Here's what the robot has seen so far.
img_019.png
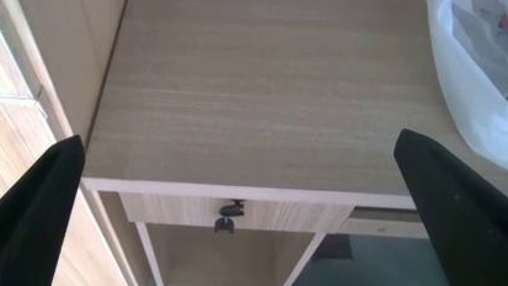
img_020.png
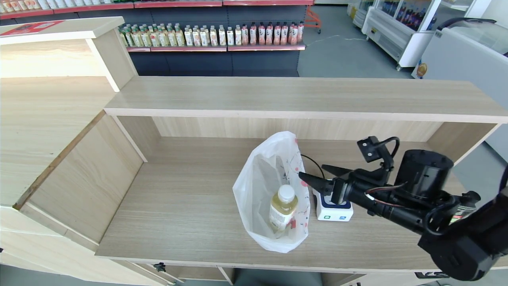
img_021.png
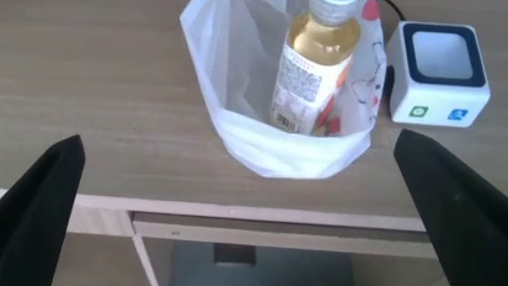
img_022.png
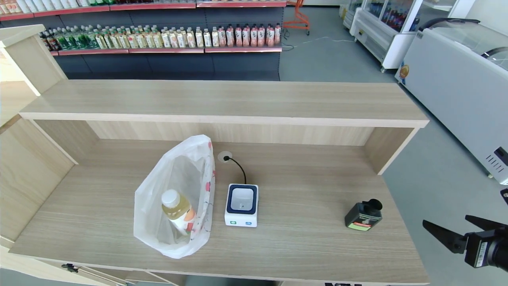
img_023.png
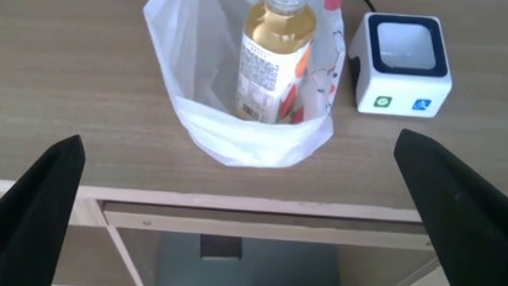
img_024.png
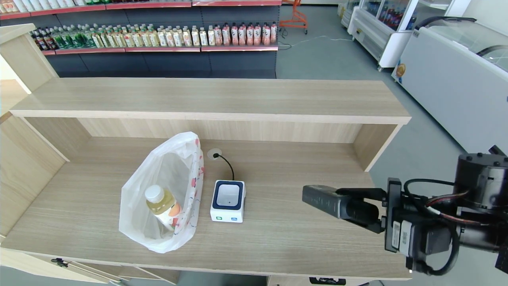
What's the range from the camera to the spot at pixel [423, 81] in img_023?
Around 18.8in.
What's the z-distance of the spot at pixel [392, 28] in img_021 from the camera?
Around 24.2in.
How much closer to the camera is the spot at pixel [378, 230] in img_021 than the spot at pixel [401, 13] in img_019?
4.6in.
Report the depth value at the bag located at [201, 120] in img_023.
Around 15.3in.
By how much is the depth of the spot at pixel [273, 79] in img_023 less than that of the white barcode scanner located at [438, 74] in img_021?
3.1in.
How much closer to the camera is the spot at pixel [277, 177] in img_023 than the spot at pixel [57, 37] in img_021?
3.5in.
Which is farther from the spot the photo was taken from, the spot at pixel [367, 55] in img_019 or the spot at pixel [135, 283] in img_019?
The spot at pixel [135, 283] in img_019.
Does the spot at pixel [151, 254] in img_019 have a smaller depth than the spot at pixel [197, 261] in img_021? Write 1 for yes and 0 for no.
1
